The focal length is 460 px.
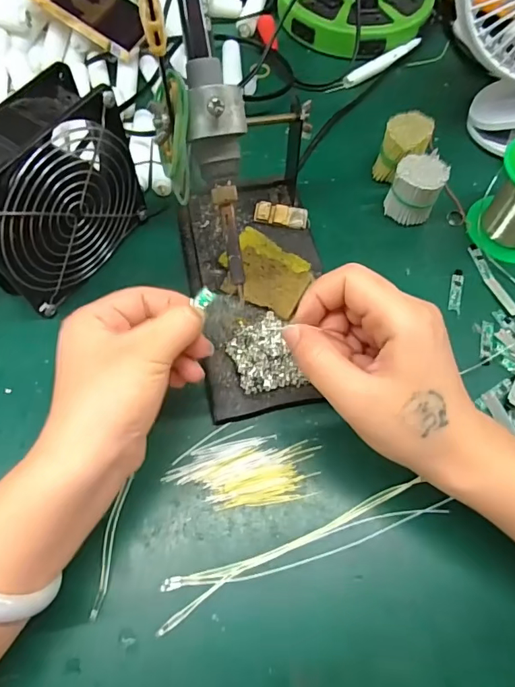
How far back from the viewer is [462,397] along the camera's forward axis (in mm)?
232

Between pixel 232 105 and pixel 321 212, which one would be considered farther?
pixel 321 212

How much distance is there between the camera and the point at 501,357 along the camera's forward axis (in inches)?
13.01

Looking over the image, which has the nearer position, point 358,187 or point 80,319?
point 80,319

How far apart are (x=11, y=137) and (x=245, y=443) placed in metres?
0.226

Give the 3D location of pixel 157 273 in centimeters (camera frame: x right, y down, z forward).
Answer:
(-7.8, -5.5, 36.2)

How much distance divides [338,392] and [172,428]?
0.130 m

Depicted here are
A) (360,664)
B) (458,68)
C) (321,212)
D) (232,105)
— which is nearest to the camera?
(232,105)

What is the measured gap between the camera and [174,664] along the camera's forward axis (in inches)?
9.87

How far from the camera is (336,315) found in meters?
0.252

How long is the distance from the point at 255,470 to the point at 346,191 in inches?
9.85

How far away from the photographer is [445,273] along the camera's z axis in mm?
363

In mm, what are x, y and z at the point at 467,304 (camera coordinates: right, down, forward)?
(159, -30, 351)

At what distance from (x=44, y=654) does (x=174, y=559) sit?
7.9 cm

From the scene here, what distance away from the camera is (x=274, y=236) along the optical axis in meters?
0.361

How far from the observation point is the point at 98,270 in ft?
1.159

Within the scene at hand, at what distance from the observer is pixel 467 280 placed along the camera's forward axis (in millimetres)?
360

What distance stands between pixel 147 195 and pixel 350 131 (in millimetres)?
199

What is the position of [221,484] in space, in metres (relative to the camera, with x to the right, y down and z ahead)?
(-0.022, 0.087, 0.288)

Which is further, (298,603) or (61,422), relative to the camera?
(298,603)

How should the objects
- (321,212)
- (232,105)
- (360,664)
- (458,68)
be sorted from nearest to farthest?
(232,105) → (360,664) → (321,212) → (458,68)

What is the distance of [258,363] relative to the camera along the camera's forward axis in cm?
31.2

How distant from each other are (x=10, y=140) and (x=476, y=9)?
1.146 feet
